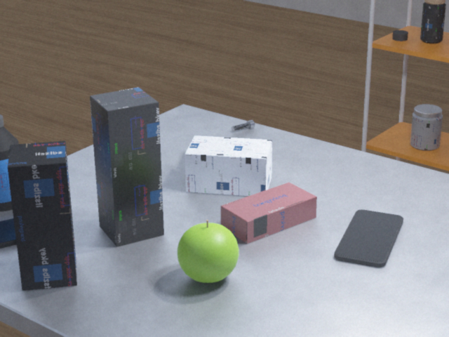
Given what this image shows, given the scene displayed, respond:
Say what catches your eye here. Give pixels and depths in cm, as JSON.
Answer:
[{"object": "box", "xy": [128, 165], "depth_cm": 120.9}]

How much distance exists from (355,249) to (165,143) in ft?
1.608

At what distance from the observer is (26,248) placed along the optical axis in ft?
3.686

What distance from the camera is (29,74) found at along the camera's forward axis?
4.262m

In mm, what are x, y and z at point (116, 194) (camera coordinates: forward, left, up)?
(1217, 148, -35)

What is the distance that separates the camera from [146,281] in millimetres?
1167

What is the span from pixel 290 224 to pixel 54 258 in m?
0.353

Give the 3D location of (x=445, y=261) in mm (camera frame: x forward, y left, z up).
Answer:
(1206, -300, -126)

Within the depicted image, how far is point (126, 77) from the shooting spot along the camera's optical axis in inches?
165.81

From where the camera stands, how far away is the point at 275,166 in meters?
1.496

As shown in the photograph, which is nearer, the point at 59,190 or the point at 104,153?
the point at 59,190

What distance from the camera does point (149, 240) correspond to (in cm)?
126.7

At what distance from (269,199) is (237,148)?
0.131m

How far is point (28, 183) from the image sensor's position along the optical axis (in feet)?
3.570

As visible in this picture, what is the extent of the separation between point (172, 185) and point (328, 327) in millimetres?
448

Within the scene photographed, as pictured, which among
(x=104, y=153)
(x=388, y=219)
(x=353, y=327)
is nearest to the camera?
(x=353, y=327)

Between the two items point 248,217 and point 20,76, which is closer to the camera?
point 248,217

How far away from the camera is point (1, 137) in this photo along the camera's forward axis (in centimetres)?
132.0
